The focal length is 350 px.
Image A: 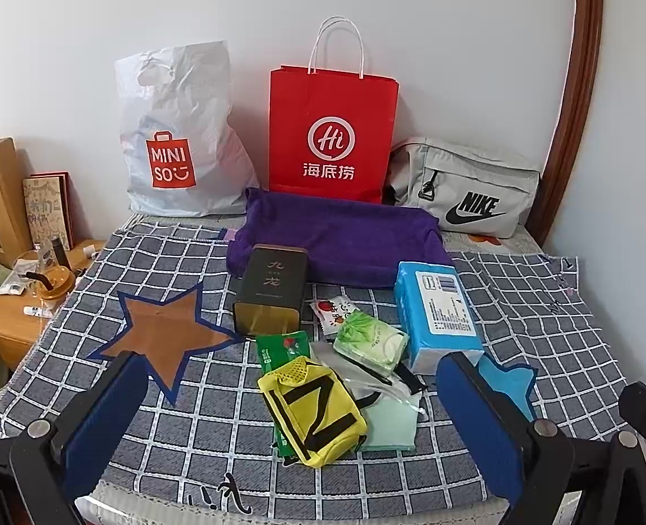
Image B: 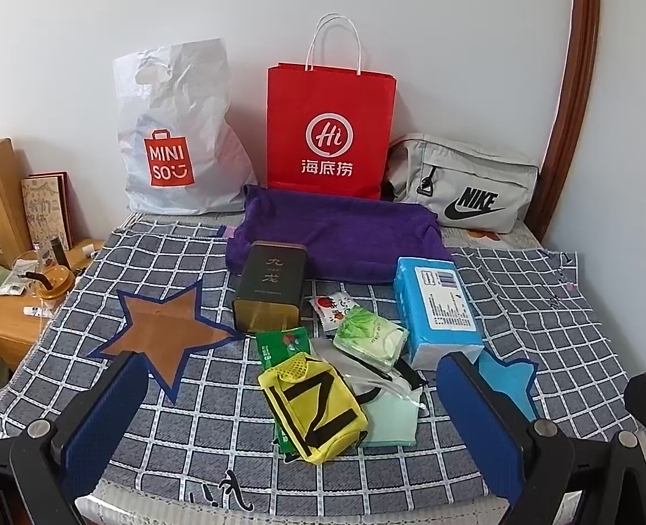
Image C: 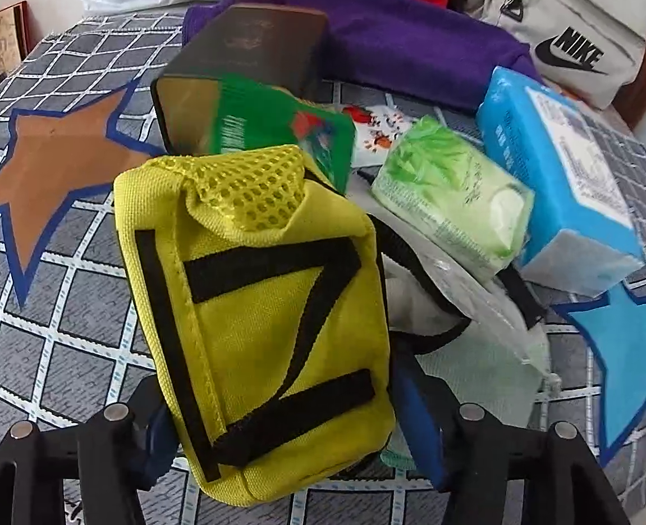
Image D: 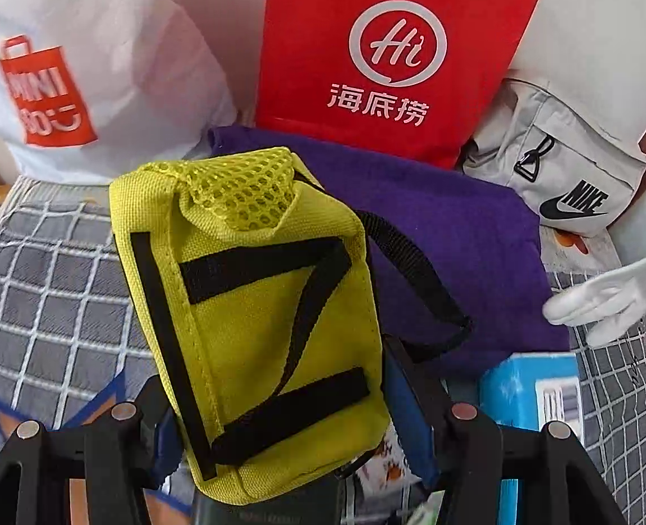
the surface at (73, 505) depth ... 15 cm
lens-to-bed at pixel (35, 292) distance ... 22 cm
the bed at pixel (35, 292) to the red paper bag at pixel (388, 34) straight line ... 37 cm
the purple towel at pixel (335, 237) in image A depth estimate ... 62 cm
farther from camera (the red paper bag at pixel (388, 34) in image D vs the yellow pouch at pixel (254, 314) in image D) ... the red paper bag
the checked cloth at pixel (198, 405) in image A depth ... 33 cm
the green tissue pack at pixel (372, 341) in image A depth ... 38 cm
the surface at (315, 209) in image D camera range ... 9 cm
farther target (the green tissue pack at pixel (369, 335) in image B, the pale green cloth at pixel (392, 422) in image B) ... the green tissue pack
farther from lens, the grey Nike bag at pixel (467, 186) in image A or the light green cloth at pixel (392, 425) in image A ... the grey Nike bag
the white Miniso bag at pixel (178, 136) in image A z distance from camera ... 49 cm
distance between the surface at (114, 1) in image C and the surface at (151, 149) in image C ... 32 cm
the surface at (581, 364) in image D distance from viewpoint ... 31 cm
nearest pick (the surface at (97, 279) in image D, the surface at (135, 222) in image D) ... the surface at (135, 222) in image D
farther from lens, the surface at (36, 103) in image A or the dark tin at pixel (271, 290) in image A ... the surface at (36, 103) in image A
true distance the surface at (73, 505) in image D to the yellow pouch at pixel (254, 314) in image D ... 23 cm
